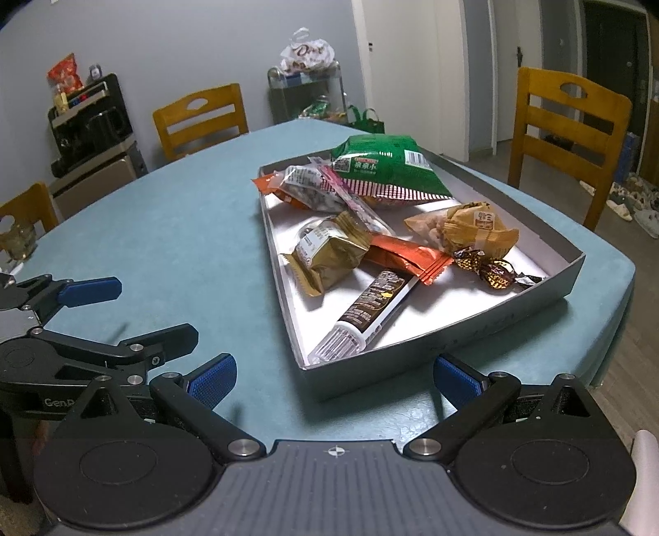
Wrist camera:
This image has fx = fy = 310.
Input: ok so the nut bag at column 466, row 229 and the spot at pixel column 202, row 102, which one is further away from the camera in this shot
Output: The spot at pixel column 202, row 102, I'd say.
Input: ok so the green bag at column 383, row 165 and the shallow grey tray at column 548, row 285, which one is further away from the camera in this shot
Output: The green bag, I'd say.
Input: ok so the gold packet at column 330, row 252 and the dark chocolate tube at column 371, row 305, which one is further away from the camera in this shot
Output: The gold packet, I'd say.
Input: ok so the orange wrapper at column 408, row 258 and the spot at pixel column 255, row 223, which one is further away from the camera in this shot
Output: The spot at pixel column 255, row 223, I'd say.
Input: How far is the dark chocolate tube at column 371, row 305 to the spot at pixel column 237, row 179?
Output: Estimated: 34.0cm.
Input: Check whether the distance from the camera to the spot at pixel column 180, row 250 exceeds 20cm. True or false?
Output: True
